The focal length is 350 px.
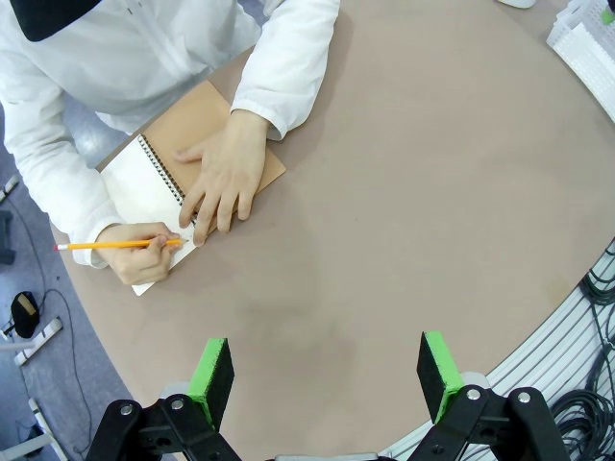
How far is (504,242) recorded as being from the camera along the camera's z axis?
1.374ft

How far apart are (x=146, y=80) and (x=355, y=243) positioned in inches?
17.46

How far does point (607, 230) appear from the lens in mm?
399

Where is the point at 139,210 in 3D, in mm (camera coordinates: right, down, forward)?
(-246, -36, 474)

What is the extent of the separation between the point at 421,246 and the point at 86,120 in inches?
72.16

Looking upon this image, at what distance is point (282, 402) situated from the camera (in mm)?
424

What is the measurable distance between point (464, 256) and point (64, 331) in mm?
1819

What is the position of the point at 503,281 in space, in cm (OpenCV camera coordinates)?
(26.3, 6.3, 41.3)

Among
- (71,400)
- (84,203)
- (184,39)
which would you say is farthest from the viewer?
(71,400)

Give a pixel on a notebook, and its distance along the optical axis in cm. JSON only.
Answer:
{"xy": [145, 183], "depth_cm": 47.7}

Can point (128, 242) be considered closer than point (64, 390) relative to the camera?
Yes

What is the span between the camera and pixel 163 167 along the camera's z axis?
47.9 centimetres

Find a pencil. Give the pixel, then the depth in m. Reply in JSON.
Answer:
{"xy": [116, 245], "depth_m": 0.399}

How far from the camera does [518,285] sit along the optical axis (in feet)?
1.343

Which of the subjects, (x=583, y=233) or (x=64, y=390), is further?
(x=64, y=390)

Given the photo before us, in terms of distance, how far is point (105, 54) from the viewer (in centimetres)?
42.3

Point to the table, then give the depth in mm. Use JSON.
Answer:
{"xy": [404, 192], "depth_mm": 442}

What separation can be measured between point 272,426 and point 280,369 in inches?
3.38

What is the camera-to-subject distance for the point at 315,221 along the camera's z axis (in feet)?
1.474

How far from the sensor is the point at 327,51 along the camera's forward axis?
45.3 cm
